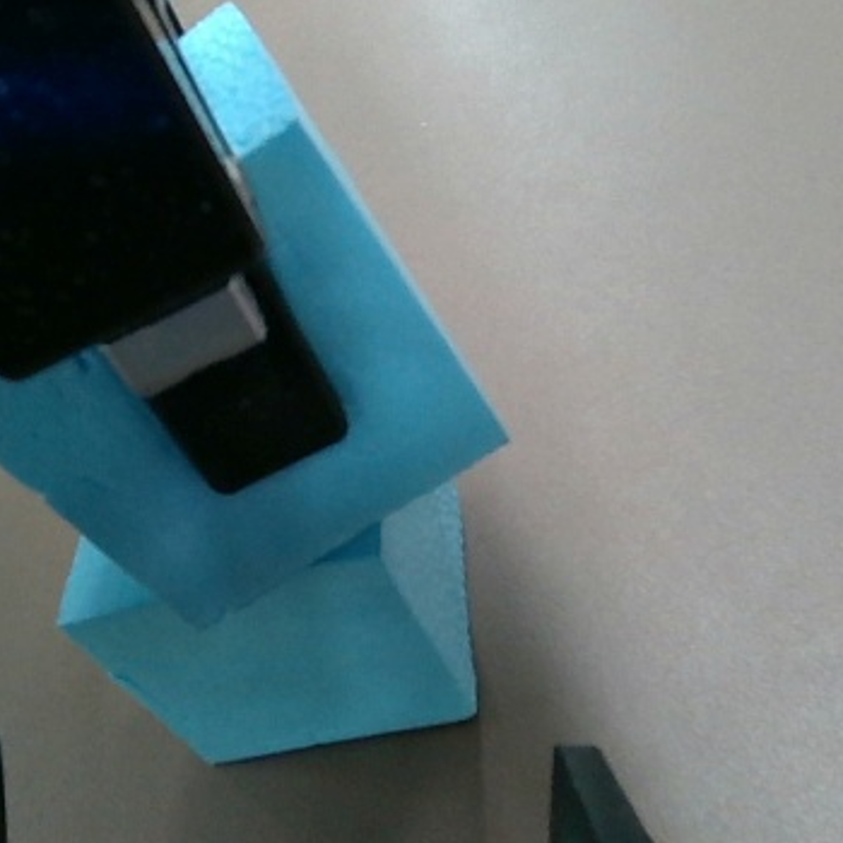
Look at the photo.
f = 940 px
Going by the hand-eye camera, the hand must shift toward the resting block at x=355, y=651 up.
